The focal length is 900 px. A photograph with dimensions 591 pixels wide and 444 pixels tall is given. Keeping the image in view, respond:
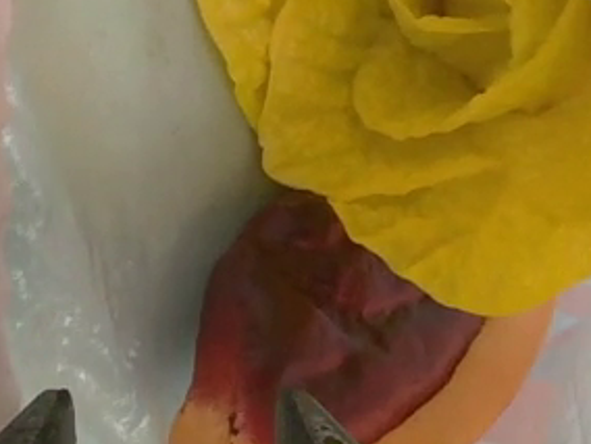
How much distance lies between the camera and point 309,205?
0.805 ft

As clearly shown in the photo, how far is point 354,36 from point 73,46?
8.2 cm

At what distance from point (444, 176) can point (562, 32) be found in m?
0.042

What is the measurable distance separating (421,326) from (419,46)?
0.073 metres

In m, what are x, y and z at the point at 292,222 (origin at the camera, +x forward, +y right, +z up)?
(0.239, -0.001, 0.000)

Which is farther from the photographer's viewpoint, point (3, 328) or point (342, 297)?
point (342, 297)

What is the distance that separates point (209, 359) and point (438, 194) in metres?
0.072

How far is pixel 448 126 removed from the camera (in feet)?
0.765

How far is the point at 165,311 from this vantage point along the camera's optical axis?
22.2cm

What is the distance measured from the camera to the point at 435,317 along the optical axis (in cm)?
23.4

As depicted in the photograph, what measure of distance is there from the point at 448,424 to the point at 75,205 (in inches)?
4.37

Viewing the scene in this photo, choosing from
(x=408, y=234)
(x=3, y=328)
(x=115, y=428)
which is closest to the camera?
(x=3, y=328)

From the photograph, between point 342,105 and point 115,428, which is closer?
point 115,428

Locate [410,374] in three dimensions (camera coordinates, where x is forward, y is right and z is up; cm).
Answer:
(22.6, 2.8, -3.8)

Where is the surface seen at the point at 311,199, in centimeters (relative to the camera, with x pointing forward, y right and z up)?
(24.7, 0.4, 0.6)

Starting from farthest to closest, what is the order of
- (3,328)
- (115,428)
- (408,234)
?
(408,234) → (115,428) → (3,328)

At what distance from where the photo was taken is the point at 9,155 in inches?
7.09

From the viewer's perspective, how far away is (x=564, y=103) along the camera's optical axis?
228 millimetres

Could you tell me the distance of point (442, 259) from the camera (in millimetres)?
225

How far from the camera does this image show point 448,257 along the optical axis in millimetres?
225

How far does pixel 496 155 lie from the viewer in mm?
230
